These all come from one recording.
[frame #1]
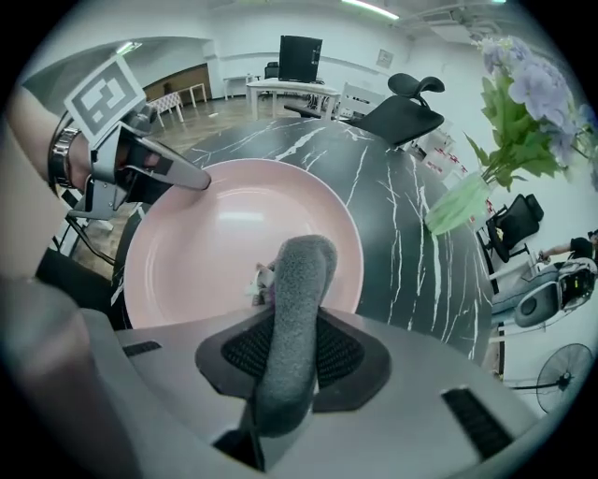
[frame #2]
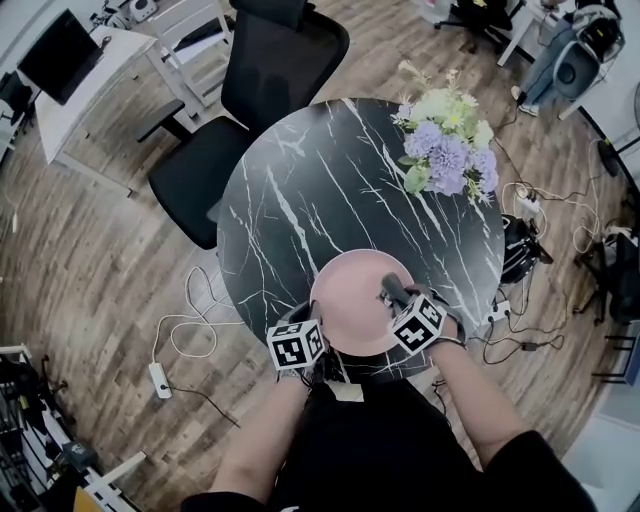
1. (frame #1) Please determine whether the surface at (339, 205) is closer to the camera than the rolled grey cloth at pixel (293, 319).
no
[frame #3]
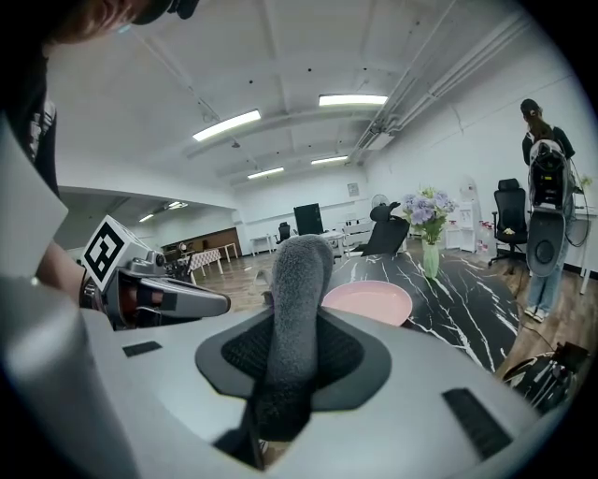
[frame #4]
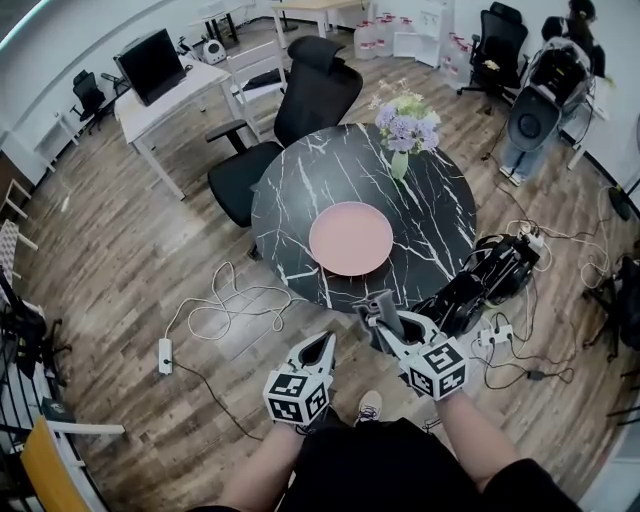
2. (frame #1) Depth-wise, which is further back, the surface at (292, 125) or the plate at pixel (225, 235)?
surface at (292, 125)
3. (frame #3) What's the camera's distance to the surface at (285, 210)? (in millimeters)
5666
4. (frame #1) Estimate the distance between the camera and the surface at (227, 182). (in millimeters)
184
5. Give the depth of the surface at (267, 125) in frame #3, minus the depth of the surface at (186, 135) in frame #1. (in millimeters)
975
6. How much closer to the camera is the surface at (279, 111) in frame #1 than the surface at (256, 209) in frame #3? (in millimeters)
3252
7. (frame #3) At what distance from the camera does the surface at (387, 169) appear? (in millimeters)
3881
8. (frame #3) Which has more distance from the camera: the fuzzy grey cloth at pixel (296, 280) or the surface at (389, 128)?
surface at (389, 128)
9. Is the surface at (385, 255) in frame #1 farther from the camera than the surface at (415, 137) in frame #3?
no
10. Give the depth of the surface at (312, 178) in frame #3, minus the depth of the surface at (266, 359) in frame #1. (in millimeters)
5419
